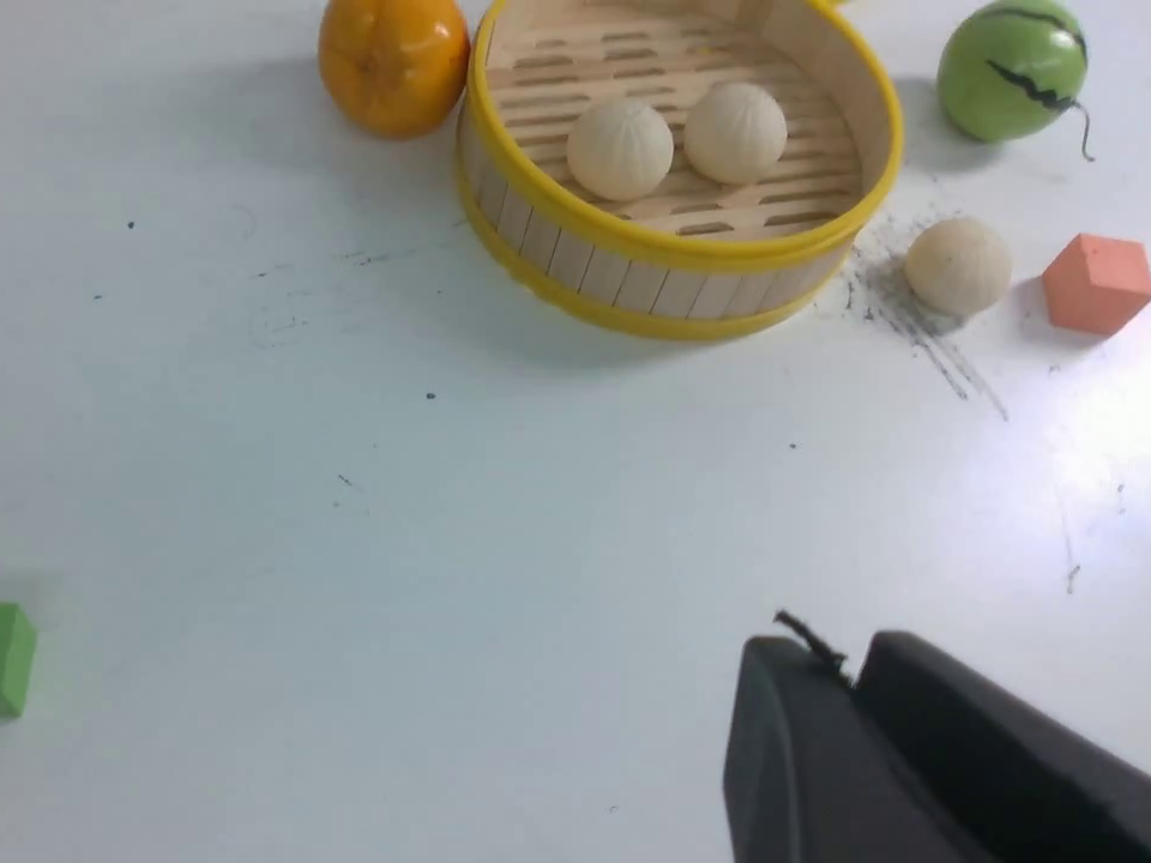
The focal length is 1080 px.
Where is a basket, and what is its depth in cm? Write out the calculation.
Pixel: (699, 261)
Opposite edges: (458, 169), (897, 169)
Apparent size = 897 - 458 = 439 px
Physical size: about 21.6 cm
Depth = focal length * physical size / apparent size = 1080 * 21.6 / 439 = 53.1 cm
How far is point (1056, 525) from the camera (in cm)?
51.9
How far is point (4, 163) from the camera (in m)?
0.572
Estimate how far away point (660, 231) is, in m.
0.495
